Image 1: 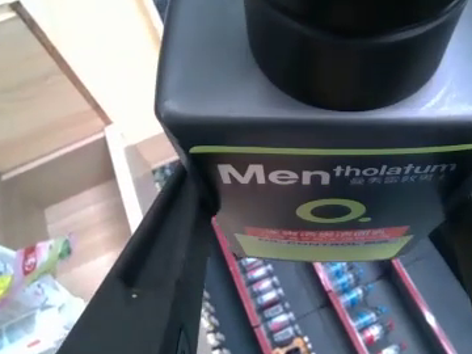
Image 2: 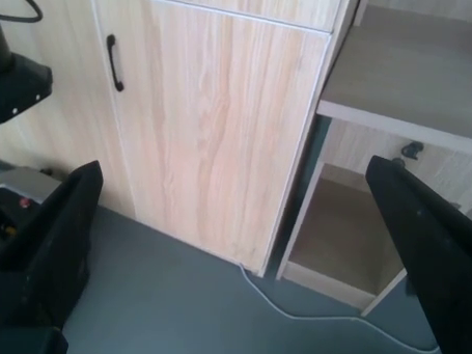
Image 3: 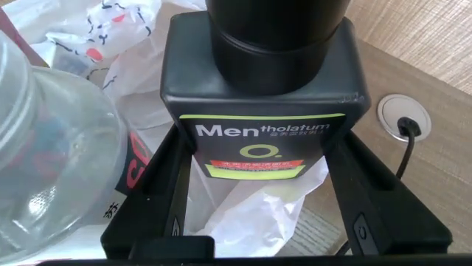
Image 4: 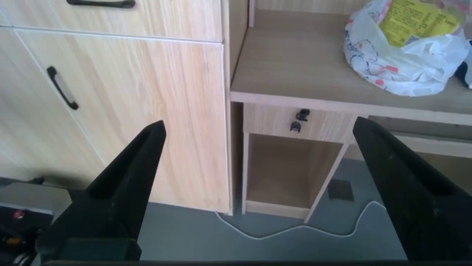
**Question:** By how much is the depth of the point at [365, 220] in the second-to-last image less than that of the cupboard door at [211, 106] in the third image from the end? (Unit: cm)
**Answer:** 61 cm

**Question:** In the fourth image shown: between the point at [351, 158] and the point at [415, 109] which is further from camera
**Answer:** The point at [351, 158]

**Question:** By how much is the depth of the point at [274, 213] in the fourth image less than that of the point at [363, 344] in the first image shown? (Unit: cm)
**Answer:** 132 cm

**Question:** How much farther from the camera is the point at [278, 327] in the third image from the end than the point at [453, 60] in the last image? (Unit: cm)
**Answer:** 54 cm

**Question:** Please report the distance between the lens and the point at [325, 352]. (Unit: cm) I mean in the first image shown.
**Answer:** 245 cm

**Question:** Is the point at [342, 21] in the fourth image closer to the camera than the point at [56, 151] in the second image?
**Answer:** Yes

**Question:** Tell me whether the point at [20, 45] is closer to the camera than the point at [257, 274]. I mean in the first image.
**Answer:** Yes

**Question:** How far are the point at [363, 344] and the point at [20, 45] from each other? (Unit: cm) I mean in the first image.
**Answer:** 227 cm

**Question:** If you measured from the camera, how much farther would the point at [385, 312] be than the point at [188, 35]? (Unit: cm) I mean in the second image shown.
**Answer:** 48 cm

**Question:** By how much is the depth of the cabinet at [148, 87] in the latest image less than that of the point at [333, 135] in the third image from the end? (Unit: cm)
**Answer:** 9 cm

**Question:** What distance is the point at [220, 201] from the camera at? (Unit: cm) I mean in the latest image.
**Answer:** 92 cm

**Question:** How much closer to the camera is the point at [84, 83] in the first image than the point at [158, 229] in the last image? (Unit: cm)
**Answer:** 16 cm

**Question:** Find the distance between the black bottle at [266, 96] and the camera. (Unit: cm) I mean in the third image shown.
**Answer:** 7 cm

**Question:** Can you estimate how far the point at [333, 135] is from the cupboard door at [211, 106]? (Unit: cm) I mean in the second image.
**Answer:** 24 cm

